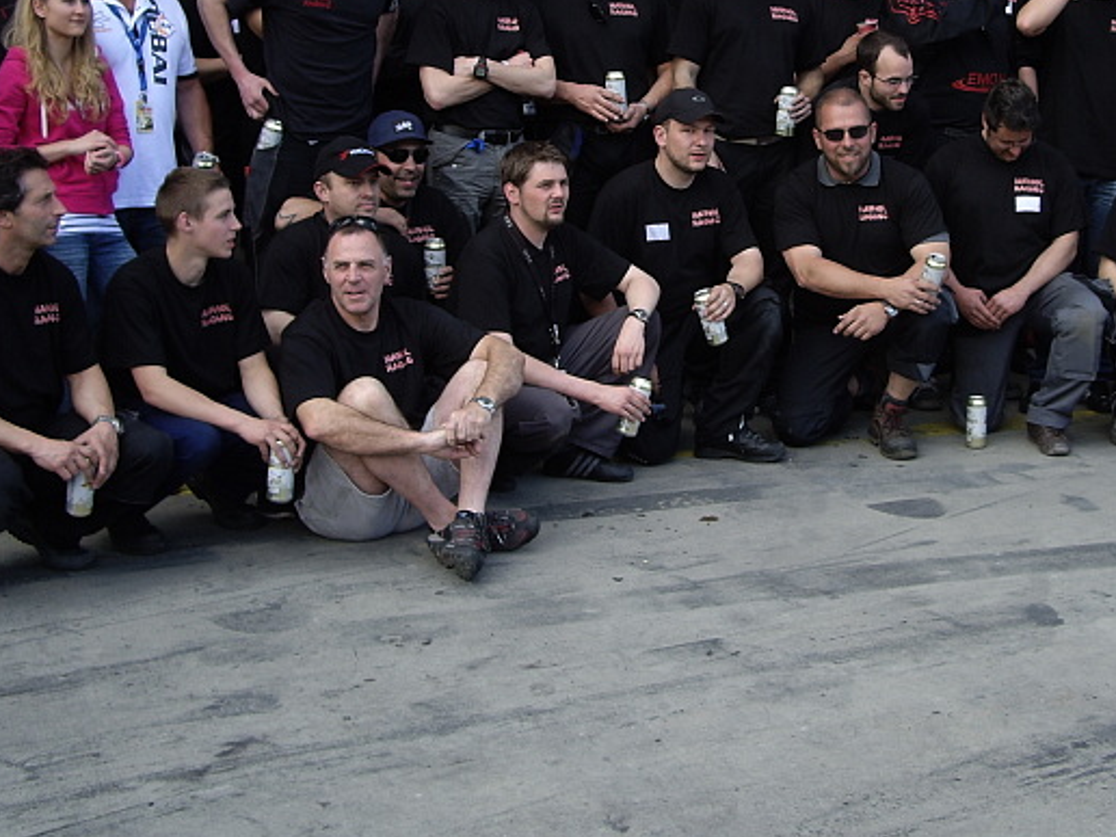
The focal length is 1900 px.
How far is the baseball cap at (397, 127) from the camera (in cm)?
578.0
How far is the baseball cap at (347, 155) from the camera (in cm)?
545.0
